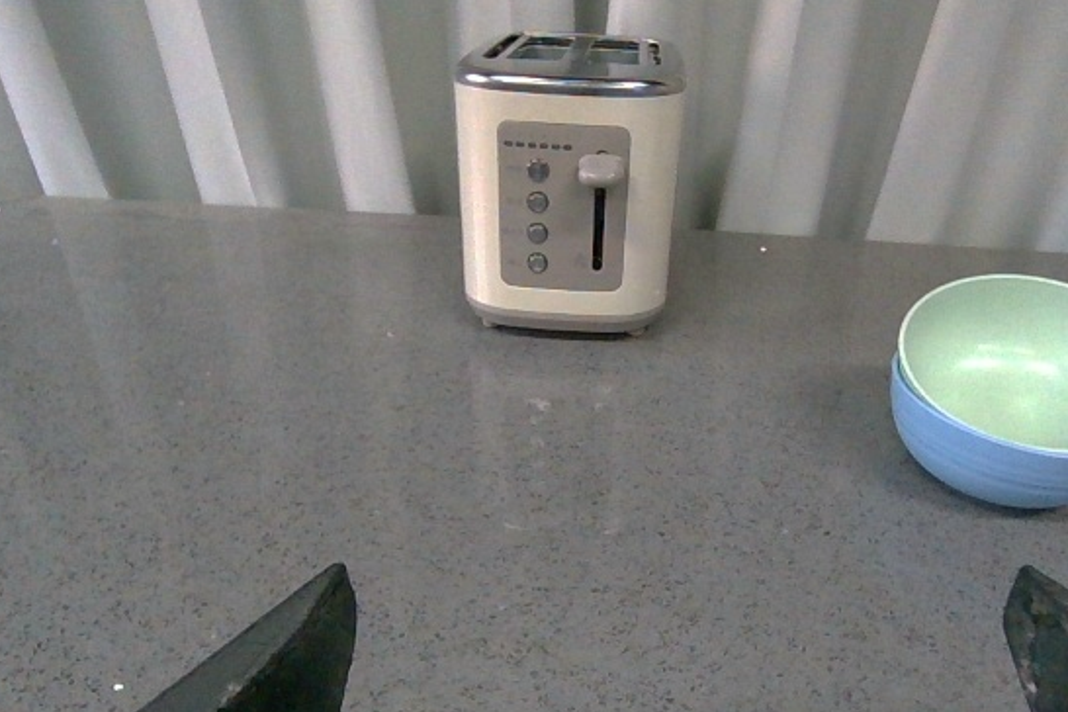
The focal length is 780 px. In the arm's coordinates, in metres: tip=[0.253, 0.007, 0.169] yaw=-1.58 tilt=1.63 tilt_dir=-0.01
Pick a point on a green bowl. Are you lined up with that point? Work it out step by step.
Green bowl: pixel (1027, 358)
Going straight down, the gripper lands: below the image
Gap right in the image: about 0.251 m
Gap up in the image: about 0.353 m
Image right, in the arm's axes = (cos(yaw), sin(yaw)) = (cos(-1.58), sin(-1.58)) = (-0.009, -1.000)
Image up, in the arm's axes = (-sin(yaw), cos(yaw)) = (1.000, -0.009)
Move = gap right * image right + gap up * image up = 0.251 * (-0.009, -1.000) + 0.353 * (1.000, -0.009) = (0.351, -0.254) m
Target = tip + move = (0.253, 0.007) + (0.351, -0.254) = (0.604, -0.247) m
Distance to move = sqrt(0.351^2 + (-0.254)^2) = 0.433 m
Lined up (within 0.02 m)? 0.433 >= 0.02, so no
